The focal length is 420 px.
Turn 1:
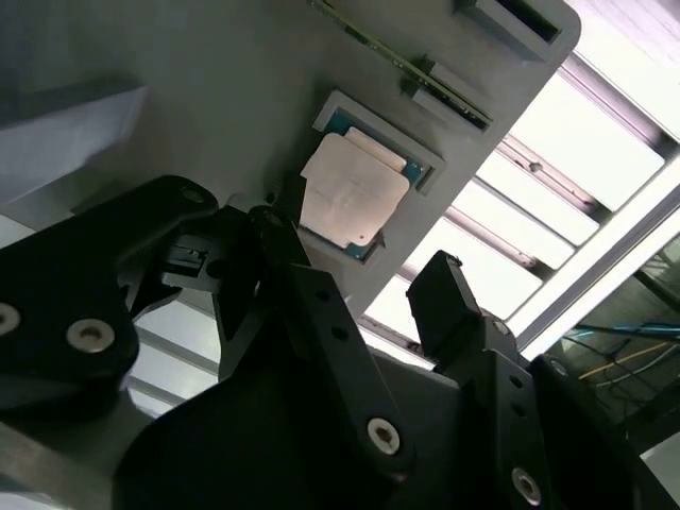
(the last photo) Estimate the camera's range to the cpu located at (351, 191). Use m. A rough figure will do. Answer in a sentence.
The picture puts the cpu located at (351, 191) at a depth of 0.18 meters.
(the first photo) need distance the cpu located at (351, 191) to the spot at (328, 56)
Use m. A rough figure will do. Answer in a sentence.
The distance separating the cpu located at (351, 191) and the spot at (328, 56) is roughly 0.06 meters.
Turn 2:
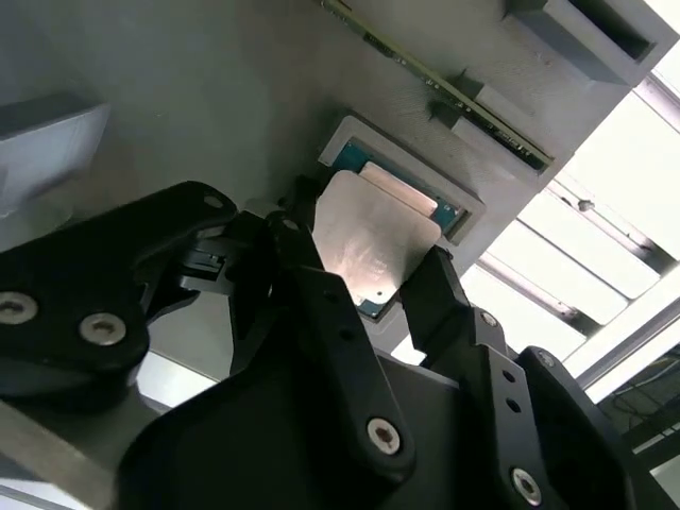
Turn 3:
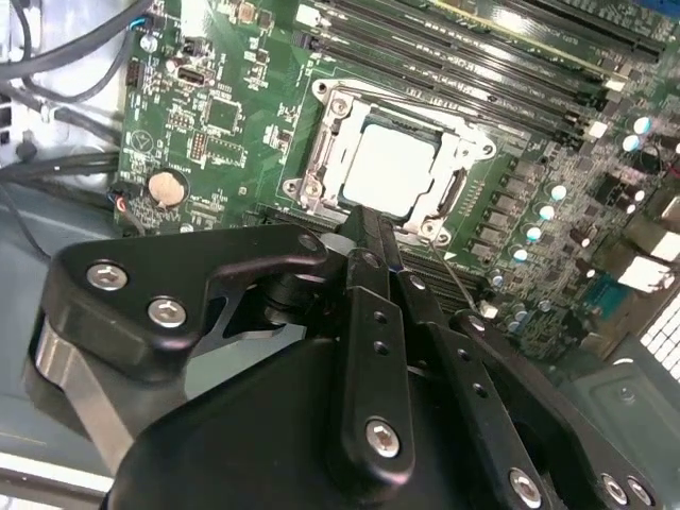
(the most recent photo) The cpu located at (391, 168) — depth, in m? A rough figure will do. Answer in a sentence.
The cpu located at (391, 168) has a depth from the camera of 0.23 meters.
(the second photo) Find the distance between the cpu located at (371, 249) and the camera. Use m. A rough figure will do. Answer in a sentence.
The cpu located at (371, 249) sits 0.14 meters from the camera.
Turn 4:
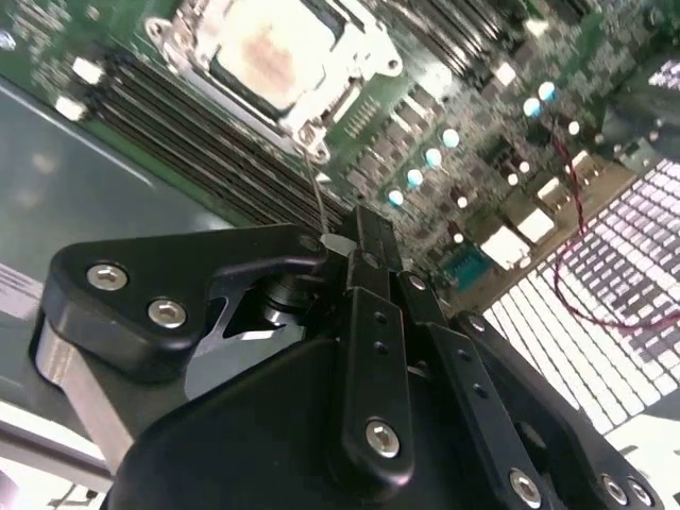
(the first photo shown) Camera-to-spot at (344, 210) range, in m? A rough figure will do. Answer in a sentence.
The estimated depth of the spot at (344, 210) from the camera is 0.19 meters.
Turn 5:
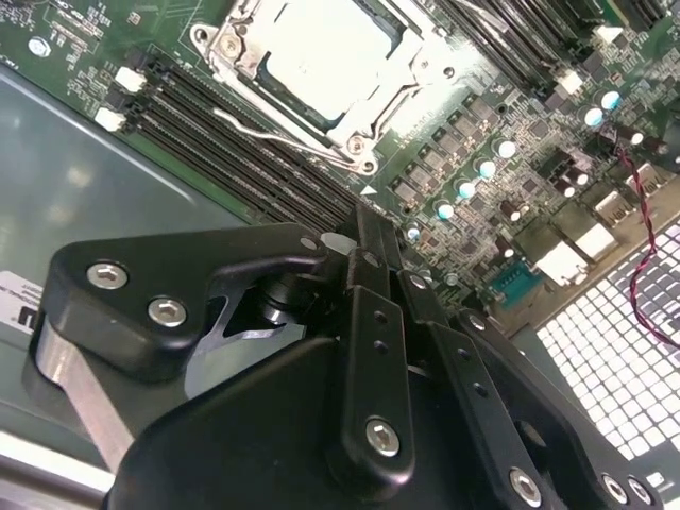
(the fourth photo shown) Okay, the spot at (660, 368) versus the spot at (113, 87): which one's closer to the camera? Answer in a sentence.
Measured from the camera, the closer of the spot at (660, 368) and the spot at (113, 87) is the spot at (660, 368).
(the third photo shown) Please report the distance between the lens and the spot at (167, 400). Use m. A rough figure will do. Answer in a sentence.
The z-distance from the camera to the spot at (167, 400) is 0.07 meters.
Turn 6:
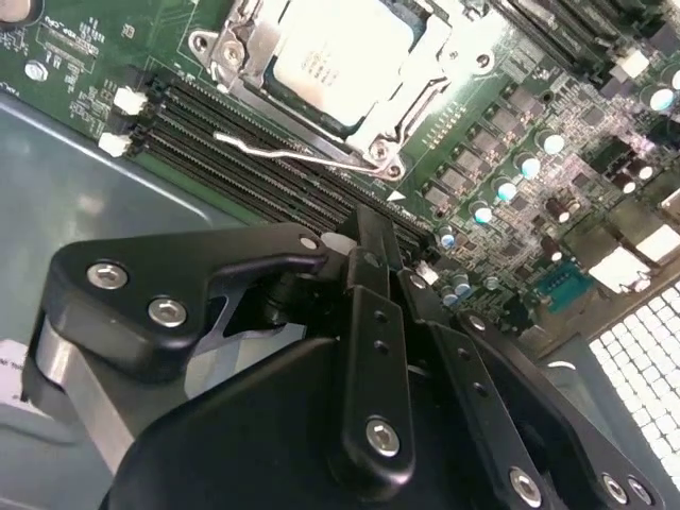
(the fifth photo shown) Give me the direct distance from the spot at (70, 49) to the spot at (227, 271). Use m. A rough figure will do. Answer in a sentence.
The vector from the spot at (70, 49) to the spot at (227, 271) has a length of 0.16 meters.
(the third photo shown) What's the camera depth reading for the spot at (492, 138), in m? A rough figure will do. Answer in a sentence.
From the lens, the spot at (492, 138) is about 0.23 meters away.
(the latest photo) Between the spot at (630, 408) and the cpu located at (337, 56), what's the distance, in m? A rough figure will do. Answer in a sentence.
A straight line from the spot at (630, 408) to the cpu located at (337, 56) would be 0.18 meters long.
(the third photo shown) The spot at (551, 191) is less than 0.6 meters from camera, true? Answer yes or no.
yes
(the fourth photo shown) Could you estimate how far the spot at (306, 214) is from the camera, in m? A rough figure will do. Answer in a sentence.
The spot at (306, 214) appears at a camera distance of 0.24 meters.
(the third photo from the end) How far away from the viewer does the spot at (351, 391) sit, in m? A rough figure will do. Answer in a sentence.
From the look of it, the spot at (351, 391) is 0.07 meters from the camera.
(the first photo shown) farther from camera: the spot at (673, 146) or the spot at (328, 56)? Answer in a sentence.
For the spot at (673, 146) versus the spot at (328, 56), the deeper object is the spot at (673, 146).
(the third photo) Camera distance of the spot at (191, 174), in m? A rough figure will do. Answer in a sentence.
The camera sees the spot at (191, 174) at a depth of 0.24 meters.
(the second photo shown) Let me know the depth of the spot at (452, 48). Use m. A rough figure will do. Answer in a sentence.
The spot at (452, 48) appears at a camera distance of 0.13 meters.
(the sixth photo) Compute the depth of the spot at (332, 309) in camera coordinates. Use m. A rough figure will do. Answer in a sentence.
Seen from the camera, the spot at (332, 309) lies at a depth of 0.11 meters.
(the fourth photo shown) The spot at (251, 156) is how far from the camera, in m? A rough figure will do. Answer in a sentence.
The spot at (251, 156) is at a depth of 0.22 meters.
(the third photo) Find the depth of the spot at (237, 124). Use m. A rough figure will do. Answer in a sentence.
Along the camera's viewing axis, the spot at (237, 124) is 0.23 meters out.
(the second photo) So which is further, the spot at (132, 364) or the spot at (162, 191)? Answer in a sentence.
Checking the spot at (132, 364) against the spot at (162, 191), the farther from the camera turns out to be the spot at (162, 191).
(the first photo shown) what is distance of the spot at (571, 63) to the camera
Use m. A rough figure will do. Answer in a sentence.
Along the camera's viewing axis, the spot at (571, 63) is 0.18 meters out.
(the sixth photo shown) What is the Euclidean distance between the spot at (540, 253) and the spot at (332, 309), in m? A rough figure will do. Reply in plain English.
Straight-line distance, the spot at (540, 253) to the spot at (332, 309): 0.15 meters.
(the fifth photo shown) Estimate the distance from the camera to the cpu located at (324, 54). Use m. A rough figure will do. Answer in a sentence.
The cpu located at (324, 54) appears at a camera distance of 0.18 meters.
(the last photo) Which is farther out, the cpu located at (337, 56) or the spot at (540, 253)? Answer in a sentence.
Between the cpu located at (337, 56) and the spot at (540, 253), the greater distance from the camera belongs to the spot at (540, 253).
